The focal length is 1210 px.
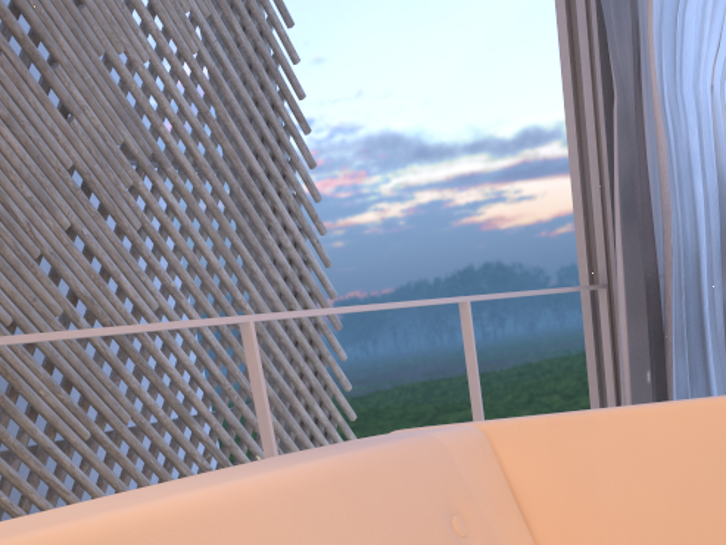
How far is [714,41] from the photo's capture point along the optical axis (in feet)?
8.31

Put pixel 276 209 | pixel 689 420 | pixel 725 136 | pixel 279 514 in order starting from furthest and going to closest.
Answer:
pixel 276 209
pixel 725 136
pixel 689 420
pixel 279 514

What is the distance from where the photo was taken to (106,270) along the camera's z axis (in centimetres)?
398

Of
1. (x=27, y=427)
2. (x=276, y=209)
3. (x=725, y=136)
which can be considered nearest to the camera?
(x=725, y=136)

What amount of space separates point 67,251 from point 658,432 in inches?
116

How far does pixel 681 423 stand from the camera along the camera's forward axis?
1078 mm

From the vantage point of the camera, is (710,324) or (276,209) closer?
(710,324)

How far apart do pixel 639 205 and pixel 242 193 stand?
2360mm

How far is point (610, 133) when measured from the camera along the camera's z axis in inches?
104

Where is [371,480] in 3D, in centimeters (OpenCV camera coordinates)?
(0, 15, 100)

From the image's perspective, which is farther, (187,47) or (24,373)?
(187,47)

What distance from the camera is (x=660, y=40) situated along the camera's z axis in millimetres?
2598

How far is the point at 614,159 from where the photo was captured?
2511 millimetres

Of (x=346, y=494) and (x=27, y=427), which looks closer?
(x=346, y=494)

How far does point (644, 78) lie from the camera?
260 centimetres

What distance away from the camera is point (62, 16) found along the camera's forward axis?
4.05 metres

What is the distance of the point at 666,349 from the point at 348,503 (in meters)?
1.70

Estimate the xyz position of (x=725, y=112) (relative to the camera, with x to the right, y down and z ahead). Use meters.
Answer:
(0.66, -0.27, 2.51)

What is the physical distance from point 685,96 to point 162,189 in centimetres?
210

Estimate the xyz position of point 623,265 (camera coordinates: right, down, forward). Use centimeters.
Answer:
(49, -2, 248)

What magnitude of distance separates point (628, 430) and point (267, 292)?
3673mm

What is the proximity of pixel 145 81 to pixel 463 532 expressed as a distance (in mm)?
3429

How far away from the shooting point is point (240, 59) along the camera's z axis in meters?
4.84
